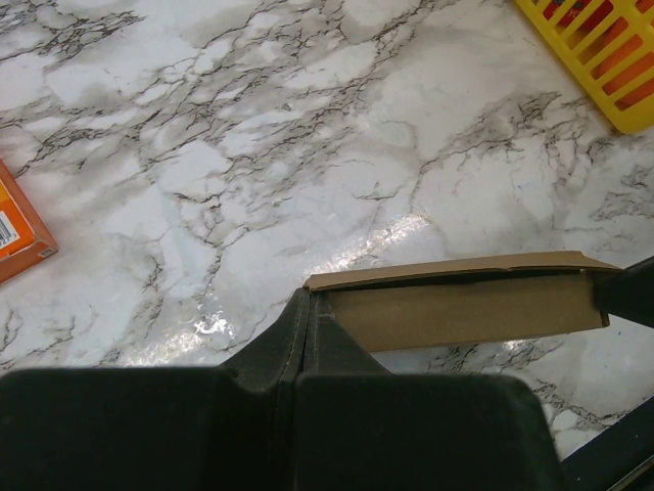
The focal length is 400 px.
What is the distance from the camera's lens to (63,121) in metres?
0.247

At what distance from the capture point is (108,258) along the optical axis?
0.229m

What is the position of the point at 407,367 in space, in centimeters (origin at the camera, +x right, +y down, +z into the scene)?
(4.6, 6.9, 23.6)

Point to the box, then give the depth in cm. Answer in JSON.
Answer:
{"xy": [460, 307], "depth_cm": 16.3}

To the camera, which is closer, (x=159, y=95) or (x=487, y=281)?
(x=487, y=281)

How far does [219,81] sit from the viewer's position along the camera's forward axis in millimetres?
267

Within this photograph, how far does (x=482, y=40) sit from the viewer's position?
30.6 centimetres

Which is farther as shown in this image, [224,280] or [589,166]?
[589,166]

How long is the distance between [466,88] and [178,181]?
21.3 cm

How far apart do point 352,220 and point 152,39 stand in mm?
184

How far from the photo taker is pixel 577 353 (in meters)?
0.250

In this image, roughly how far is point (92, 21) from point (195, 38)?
0.068 metres

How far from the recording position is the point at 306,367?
0.080m

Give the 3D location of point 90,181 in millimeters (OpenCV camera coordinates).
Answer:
(-144, -42, 239)

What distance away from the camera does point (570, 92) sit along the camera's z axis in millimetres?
303

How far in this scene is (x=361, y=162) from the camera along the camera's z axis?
0.265 meters

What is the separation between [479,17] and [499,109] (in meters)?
0.083

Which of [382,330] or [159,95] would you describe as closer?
[382,330]
